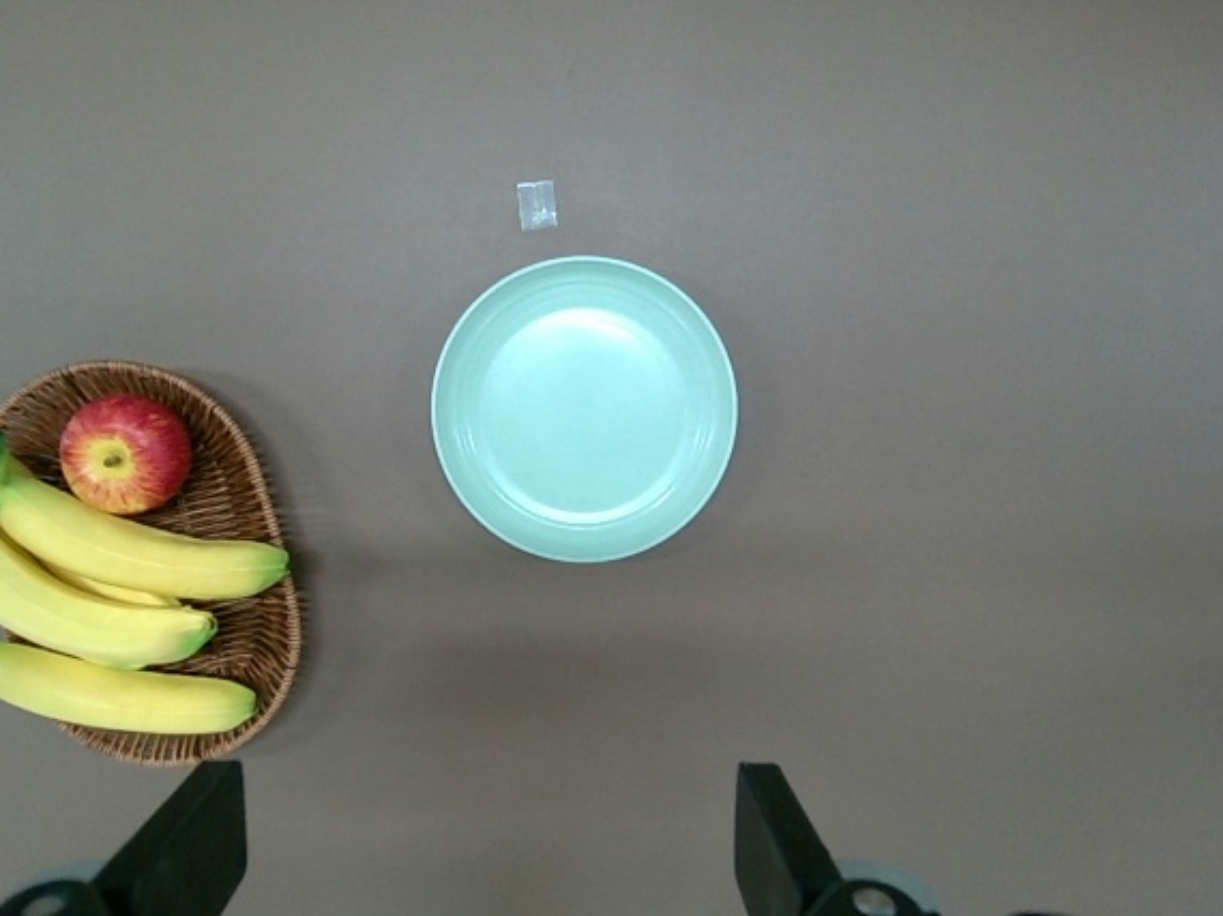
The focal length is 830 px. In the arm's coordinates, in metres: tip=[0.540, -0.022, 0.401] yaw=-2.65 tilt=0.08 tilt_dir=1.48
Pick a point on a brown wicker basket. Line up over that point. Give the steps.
Brown wicker basket: pixel (237, 481)
Going straight down, the gripper lands at: (555, 468)
Offset right in the picture: about -0.214 m
Offset up in the picture: about -0.004 m
Picture right, in the arm's axes = (cos(yaw), sin(yaw)) = (cos(-2.65), sin(-2.65)) = (-0.882, -0.472)
Picture up, in the arm's axes = (-sin(yaw), cos(yaw)) = (0.472, -0.882)
Move = offset right * picture right + offset up * picture up = -0.214 * (-0.882, -0.472) + (-0.004) * (0.472, -0.882) = (0.187, 0.105) m
Target = tip + move = (0.540, -0.022) + (0.187, 0.105) = (0.727, 0.083) m
Length of the move = sqrt(0.187^2 + 0.105^2) = 0.214 m
Lined up already (within 0.02 m)? 0.214 >= 0.02, so no
